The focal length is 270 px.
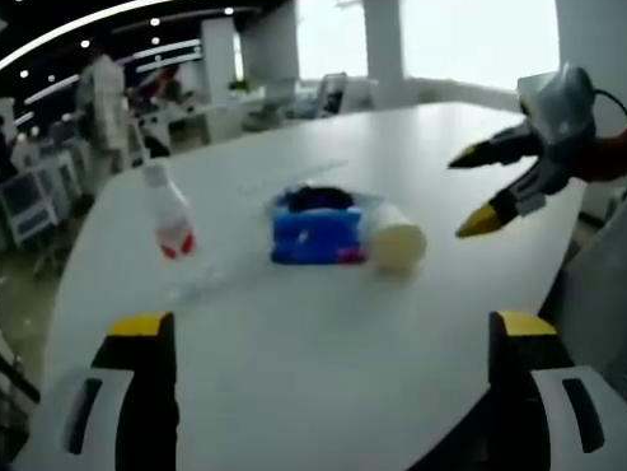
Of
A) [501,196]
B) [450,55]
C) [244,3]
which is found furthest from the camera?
[244,3]

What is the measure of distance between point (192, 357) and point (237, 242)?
214 mm

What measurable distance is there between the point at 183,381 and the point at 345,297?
206 mm

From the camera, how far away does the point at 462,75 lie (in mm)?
1917

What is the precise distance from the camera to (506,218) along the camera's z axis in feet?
0.667

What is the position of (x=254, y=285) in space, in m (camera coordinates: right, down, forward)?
(-0.076, 0.066, 0.341)

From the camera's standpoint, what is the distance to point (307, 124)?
117.3 cm

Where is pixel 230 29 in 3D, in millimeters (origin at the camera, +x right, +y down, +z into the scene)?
(-1817, -4183, 4233)

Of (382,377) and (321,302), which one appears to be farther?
(321,302)

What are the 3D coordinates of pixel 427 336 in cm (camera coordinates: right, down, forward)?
(11.5, 10.7, 24.7)

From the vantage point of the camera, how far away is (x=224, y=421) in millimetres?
189

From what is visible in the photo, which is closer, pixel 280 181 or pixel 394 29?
pixel 280 181

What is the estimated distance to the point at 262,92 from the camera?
3063 millimetres

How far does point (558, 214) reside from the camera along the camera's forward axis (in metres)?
0.369

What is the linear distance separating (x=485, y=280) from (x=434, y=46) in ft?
8.964

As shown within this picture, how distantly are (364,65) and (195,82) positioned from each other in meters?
3.900

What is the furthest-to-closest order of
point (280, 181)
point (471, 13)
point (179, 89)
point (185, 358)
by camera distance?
point (179, 89) > point (471, 13) > point (280, 181) > point (185, 358)

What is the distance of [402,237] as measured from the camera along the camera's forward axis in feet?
1.028

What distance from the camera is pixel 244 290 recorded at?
33.4 cm

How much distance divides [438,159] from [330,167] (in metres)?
0.299

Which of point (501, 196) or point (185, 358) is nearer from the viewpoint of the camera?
point (501, 196)

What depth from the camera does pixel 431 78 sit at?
2.201 metres

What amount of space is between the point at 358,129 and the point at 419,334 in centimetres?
94.1
